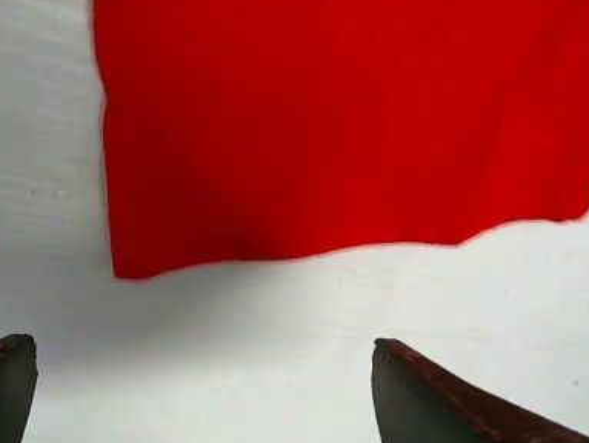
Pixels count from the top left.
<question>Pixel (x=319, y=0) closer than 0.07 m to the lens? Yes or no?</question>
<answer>no</answer>
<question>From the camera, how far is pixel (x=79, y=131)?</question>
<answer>The depth of pixel (x=79, y=131) is 0.143 m.</answer>
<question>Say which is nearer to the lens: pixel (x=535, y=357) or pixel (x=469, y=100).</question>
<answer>Of pixel (x=535, y=357) and pixel (x=469, y=100), the shallower in depth is pixel (x=469, y=100).</answer>
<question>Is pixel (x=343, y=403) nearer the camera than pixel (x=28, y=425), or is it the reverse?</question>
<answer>For pixel (x=343, y=403) versus pixel (x=28, y=425), closer to the camera is pixel (x=28, y=425).</answer>
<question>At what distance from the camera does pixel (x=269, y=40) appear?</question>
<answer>The range from the camera to pixel (x=269, y=40) is 0.147 m.</answer>
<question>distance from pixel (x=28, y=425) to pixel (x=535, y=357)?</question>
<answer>The distance of pixel (x=28, y=425) from pixel (x=535, y=357) is about 0.225 m.</answer>
